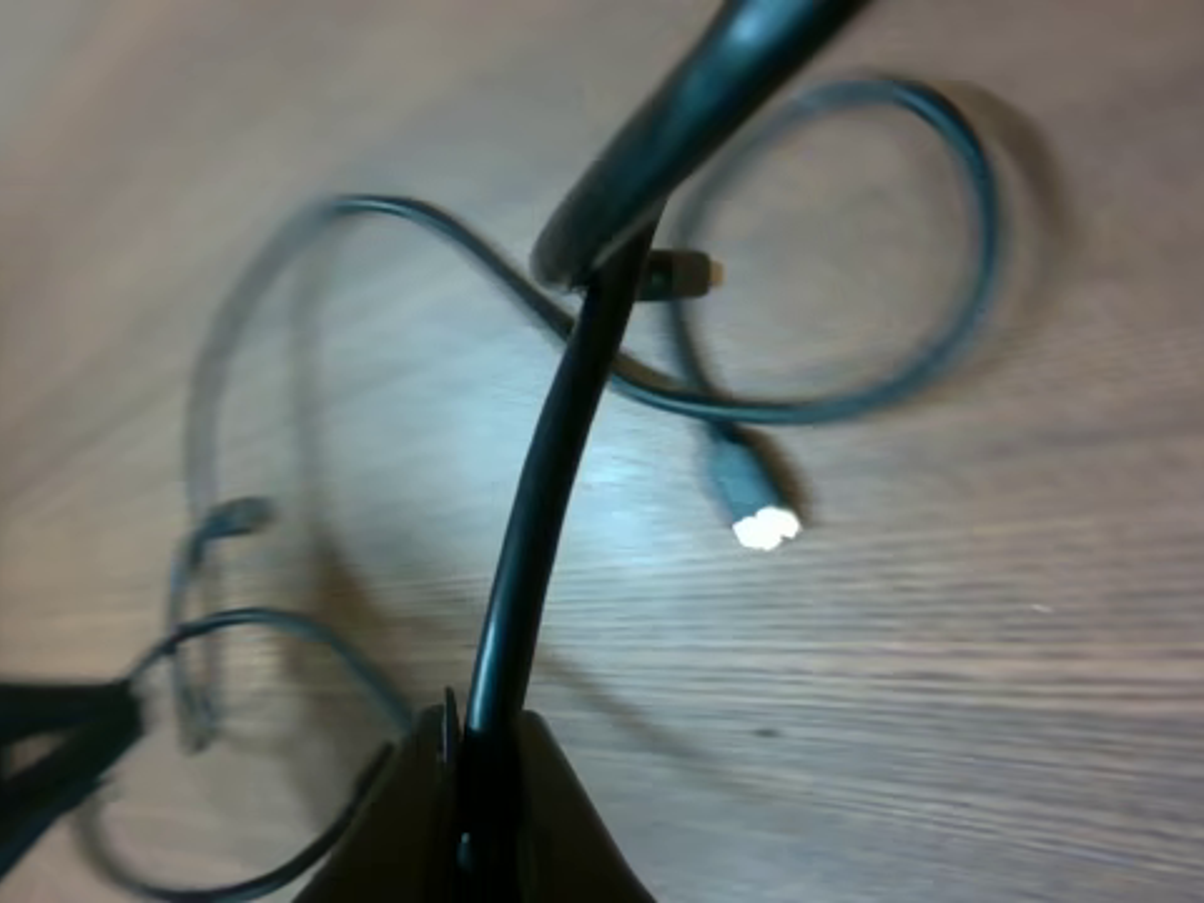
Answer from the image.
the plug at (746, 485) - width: 1.5 cm
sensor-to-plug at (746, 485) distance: 20.3 cm
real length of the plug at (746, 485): 3.4 cm
